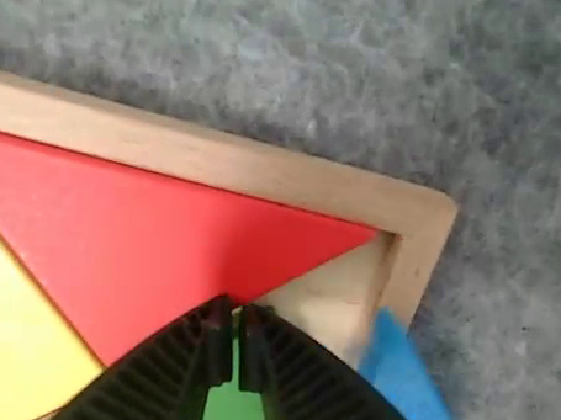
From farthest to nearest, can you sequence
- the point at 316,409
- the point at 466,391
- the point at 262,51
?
the point at 466,391 → the point at 262,51 → the point at 316,409

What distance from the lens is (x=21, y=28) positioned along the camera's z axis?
115 mm

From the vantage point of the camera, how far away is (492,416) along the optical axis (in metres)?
0.147

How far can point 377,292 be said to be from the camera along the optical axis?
0.132 meters

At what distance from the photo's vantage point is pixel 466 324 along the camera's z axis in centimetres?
13.8

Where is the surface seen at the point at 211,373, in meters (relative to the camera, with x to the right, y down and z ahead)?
(-0.014, 0.033, 0.112)

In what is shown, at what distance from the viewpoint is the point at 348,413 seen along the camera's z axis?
0.093 m

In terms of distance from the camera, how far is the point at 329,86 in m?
0.119

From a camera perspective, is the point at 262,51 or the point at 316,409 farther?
the point at 262,51

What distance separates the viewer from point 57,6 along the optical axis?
0.373ft

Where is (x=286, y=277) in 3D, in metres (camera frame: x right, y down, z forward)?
(0.001, 0.015, 0.125)

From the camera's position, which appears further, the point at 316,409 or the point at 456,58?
the point at 456,58

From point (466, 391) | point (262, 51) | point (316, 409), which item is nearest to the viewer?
point (316, 409)

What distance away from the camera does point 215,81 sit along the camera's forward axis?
0.390ft

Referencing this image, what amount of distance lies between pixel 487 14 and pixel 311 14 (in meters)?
0.035

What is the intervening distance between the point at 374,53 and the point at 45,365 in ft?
0.335

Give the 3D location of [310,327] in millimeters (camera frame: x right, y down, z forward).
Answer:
(7, 29, 137)

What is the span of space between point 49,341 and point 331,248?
0.222ft

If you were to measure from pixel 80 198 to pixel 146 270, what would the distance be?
0.067ft

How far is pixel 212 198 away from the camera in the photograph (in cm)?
11.9

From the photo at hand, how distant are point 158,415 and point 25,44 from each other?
8.0cm
